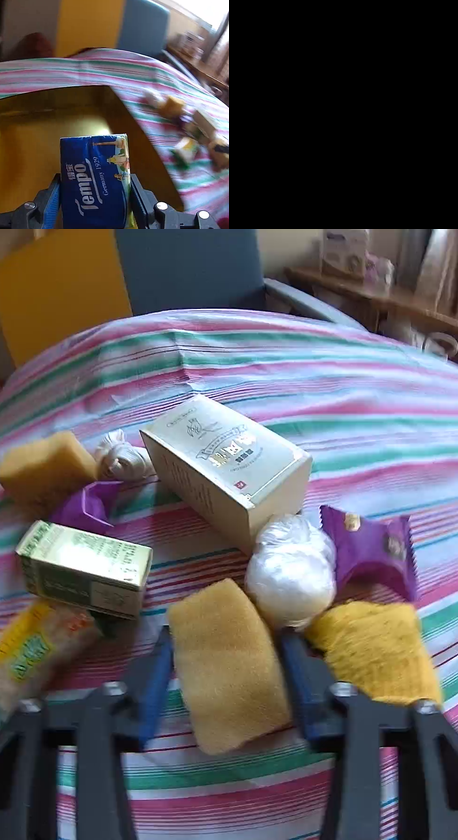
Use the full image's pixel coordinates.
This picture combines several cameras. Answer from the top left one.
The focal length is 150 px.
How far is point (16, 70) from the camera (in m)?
0.374
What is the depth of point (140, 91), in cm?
41.6
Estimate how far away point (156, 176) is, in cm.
21.9
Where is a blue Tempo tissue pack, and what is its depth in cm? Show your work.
Pixel: (96, 186)
Edge pixels: (60, 184), (130, 182)
Apparent size = sqrt((130 - 60)**2 + (184 - 182)**2) = 70 px
Actual size ~ 5.0 cm
Distance = focal length * actual size / apparent size = 150 * 5.0 / 70 = 10.7 cm
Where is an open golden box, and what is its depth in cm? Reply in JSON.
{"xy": [20, 151], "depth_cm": 23.1}
